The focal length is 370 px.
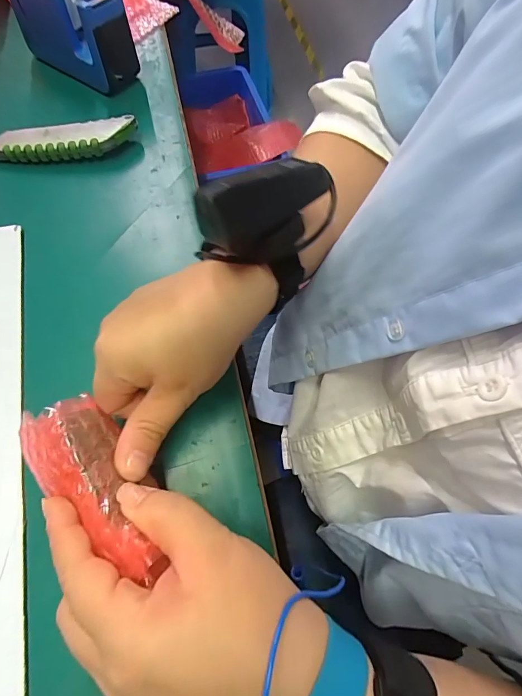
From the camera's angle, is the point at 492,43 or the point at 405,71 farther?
the point at 405,71

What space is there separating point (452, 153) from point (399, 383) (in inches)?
4.44

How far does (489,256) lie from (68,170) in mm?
347

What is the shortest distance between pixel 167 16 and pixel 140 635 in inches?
24.07

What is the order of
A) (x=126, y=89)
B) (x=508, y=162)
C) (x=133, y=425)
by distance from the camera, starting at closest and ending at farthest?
(x=508, y=162) < (x=133, y=425) < (x=126, y=89)

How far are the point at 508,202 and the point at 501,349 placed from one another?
2.31 inches

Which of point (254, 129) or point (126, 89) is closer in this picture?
point (126, 89)

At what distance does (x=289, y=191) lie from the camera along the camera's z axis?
0.188 m

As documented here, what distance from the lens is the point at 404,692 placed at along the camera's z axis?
158mm

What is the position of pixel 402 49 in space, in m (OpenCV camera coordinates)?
(0.088, -0.187, 0.225)

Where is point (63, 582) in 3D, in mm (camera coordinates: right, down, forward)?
(-81, 96, 158)

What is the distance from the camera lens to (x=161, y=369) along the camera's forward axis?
0.192 metres

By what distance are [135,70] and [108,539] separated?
43.8cm

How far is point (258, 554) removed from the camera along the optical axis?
0.173 metres

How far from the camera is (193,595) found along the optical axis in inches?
5.88

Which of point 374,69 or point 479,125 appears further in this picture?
point 374,69

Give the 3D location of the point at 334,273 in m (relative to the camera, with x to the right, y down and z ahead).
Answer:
(0.045, -0.047, 0.230)

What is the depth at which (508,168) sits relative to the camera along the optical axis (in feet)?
0.458

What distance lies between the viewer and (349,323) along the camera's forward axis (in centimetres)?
22.9

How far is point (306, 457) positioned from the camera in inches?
11.01

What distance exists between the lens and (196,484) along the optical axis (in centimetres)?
23.2

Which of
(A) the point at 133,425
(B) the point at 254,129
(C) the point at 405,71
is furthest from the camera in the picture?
(B) the point at 254,129

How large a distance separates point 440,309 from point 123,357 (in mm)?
153
